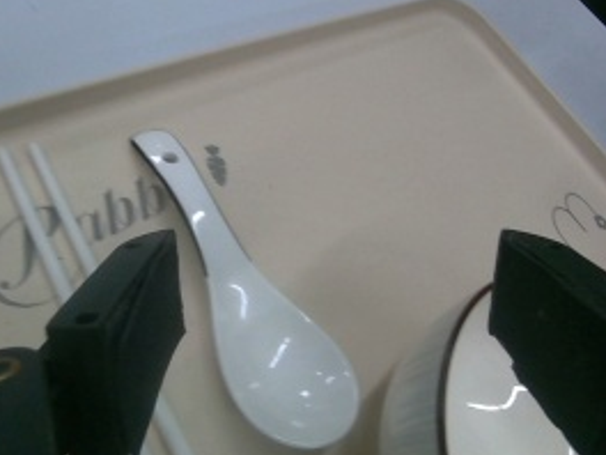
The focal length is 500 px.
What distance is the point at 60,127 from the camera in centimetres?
18.8

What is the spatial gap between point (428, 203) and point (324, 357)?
118 mm

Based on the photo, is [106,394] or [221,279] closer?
[106,394]

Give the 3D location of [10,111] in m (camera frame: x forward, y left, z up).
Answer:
(0.175, 0.105, 0.042)

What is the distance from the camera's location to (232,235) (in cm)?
18.4

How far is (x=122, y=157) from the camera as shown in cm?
19.3

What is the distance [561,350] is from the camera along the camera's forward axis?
0.080m

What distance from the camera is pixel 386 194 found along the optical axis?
0.249 m

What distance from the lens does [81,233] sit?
17.0 centimetres

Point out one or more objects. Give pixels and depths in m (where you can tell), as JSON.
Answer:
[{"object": "spoon", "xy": [260, 336], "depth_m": 0.171}, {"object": "chopsticks", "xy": [33, 224], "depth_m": 0.165}, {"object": "tray", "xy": [375, 129], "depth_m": 0.268}, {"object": "bowl", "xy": [476, 440]}]

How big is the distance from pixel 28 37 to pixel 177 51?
6.4cm

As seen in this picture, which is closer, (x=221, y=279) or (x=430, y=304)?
(x=221, y=279)

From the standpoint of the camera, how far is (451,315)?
0.157m

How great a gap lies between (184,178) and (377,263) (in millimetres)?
94

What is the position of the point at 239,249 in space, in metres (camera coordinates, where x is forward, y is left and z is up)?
(0.183, 0.023, -0.008)

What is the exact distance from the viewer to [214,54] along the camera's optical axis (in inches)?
9.08

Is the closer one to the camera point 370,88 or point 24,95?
point 24,95

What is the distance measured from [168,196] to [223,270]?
41 millimetres
